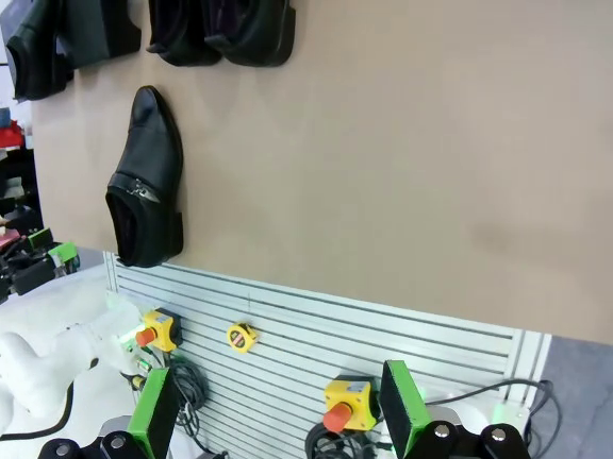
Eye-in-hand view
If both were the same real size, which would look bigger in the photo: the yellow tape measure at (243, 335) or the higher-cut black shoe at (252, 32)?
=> the higher-cut black shoe
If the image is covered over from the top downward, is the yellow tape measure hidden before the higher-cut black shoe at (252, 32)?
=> no
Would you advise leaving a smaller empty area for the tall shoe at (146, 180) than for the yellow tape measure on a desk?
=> no
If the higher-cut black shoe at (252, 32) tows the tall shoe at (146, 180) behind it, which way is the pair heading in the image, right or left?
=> right
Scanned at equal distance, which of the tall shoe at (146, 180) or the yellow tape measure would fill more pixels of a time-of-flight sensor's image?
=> the tall shoe
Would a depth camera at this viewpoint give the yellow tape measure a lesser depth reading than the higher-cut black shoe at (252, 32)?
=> no
